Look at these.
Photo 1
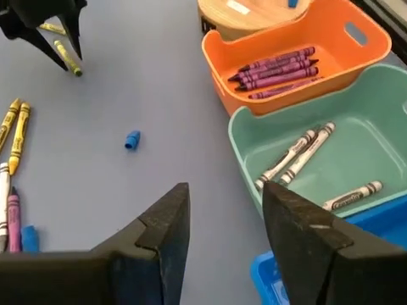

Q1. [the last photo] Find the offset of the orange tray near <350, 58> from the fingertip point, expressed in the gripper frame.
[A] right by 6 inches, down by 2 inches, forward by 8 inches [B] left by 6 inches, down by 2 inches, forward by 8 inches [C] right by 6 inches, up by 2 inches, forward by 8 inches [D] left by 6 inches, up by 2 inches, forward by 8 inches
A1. [C] right by 6 inches, up by 2 inches, forward by 8 inches

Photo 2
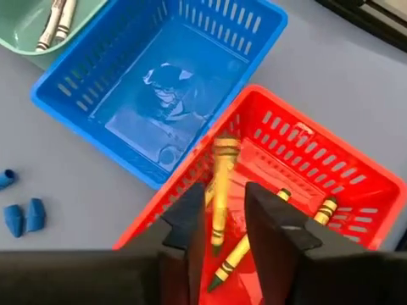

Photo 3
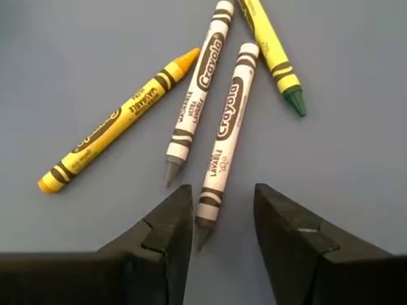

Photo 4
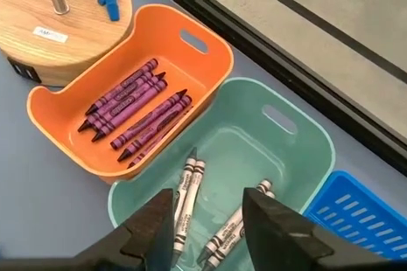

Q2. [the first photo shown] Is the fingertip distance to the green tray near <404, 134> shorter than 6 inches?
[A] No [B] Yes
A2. [A] No

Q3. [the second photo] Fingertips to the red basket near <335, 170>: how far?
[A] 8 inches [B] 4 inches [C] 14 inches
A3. [B] 4 inches

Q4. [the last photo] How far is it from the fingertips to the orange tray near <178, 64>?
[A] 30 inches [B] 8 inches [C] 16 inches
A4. [B] 8 inches

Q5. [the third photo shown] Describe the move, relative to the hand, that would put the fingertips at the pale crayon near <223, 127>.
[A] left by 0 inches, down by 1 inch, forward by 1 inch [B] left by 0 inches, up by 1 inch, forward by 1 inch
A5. [B] left by 0 inches, up by 1 inch, forward by 1 inch

